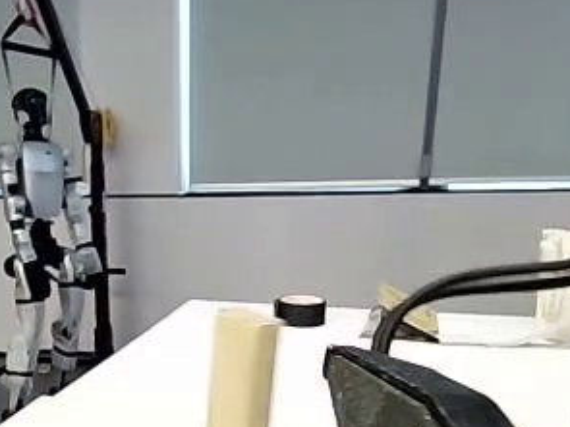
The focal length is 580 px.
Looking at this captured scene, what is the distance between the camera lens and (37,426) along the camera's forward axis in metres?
0.57

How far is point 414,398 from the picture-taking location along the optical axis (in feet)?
0.25

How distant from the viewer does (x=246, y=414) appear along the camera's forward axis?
21.3 cm

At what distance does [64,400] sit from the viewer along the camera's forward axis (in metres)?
0.64

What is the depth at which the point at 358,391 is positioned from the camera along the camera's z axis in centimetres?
8.8

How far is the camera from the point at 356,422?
0.09 m
